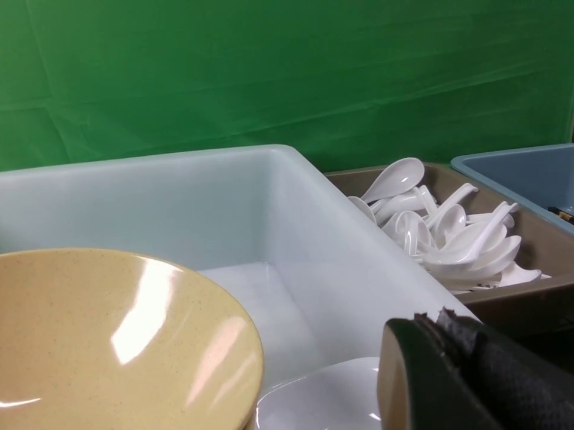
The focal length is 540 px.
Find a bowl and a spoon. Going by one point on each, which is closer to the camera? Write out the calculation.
Bowl: at (48, 338), depth ~ 35.8 cm
Spoon: at (399, 178), depth ~ 69.3 cm
Depths: 35.8 < 69.3
Answer: bowl
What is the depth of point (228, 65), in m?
0.626
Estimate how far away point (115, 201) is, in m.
0.618
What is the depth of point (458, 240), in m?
0.566
